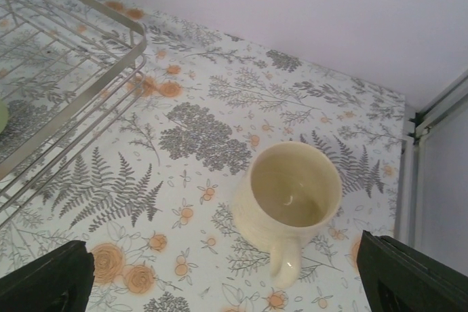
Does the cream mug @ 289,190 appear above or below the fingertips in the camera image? above
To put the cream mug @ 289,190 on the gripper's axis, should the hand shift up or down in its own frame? down
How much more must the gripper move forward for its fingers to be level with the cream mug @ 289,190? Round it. 0.23 m
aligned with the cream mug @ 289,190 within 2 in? no
